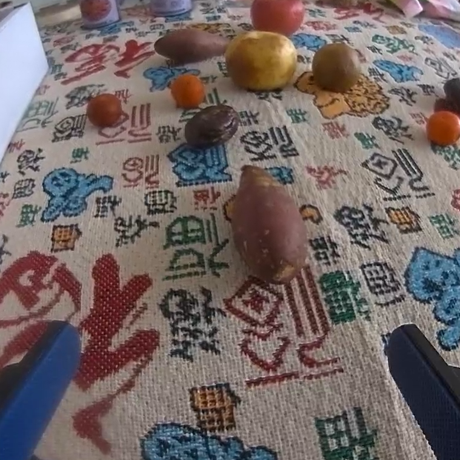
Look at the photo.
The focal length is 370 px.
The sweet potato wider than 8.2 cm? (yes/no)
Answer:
no
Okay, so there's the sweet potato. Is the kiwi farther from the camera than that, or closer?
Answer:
farther
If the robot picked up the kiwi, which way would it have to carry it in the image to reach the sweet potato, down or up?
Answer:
down
